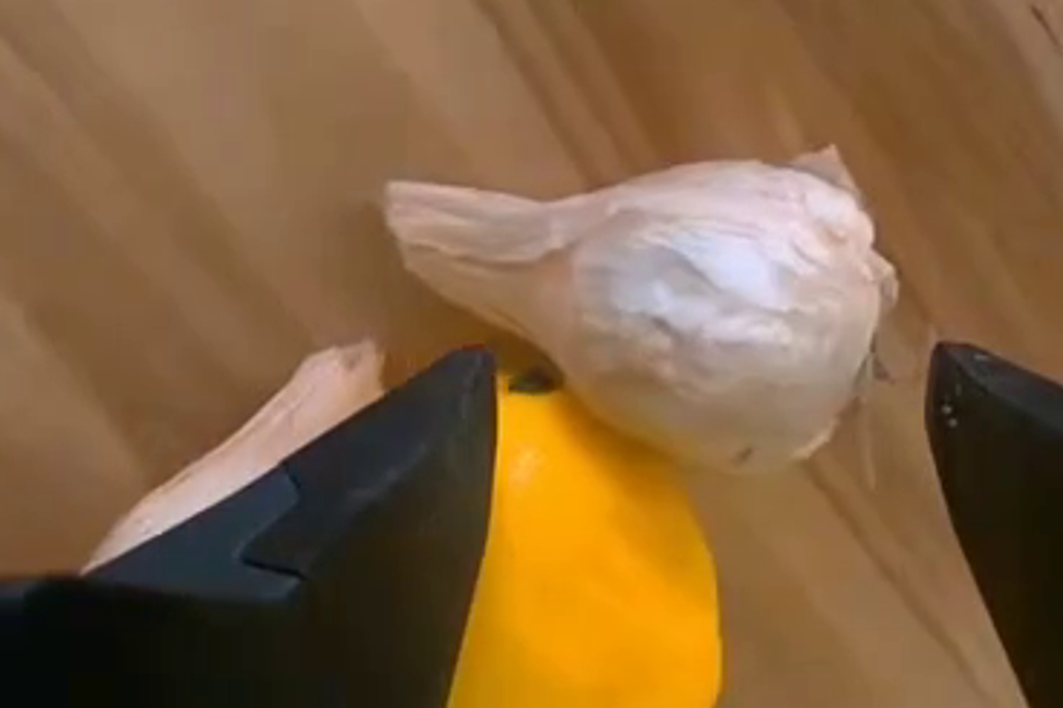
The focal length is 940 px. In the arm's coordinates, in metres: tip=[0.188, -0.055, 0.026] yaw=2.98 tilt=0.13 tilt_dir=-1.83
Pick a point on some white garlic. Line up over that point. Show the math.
White garlic: pixel (677, 304)
Spot straight below the gripper: (732, 383)
Offset right in the picture ≈ -0.006 m
Offset up in the picture ≈ 0.008 m
Picture right, in the arm's axes = (cos(yaw), sin(yaw)) = (cos(2.98), sin(2.98)) = (-0.987, 0.161)
Picture up, in the arm's axes = (-sin(yaw), cos(yaw)) = (-0.161, -0.987)
Move = offset right × picture right + offset up × picture up = -0.006 × (-0.987, 0.161) + 0.008 × (-0.161, -0.987) = (0.005, -0.009) m
Target = tip + move = (0.188, -0.055) + (0.005, -0.009) = (0.193, -0.064) m
Length of the move = √(0.005² + (-0.009)²) = 0.010 m
Lined up before moving (within 0.02 m)? 0.010 < 0.02, so yes
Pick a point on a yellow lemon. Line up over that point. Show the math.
Yellow lemon: pixel (579, 567)
Spot straight below the gripper: (732, 383)
Offset right in the picture ≈ -0.018 m
Offset up in the picture ≈ -0.024 m
Picture right, in the arm's axes = (cos(yaw), sin(yaw)) = (cos(2.98), sin(2.98)) = (-0.987, 0.161)
Picture up, in the arm's axes = (-sin(yaw), cos(yaw)) = (-0.161, -0.987)
Move = offset right × picture right + offset up × picture up = -0.018 × (-0.987, 0.161) + (-0.024) × (-0.161, -0.987) = (0.022, 0.021) m
Target = tip + move = (0.188, -0.055) + (0.022, 0.021) = (0.210, -0.034) m
Length of the move = √(0.022² + 0.021²) = 0.030 m
Lined up before moving (within 0.02 m)? 0.030 ≥ 0.02, so no
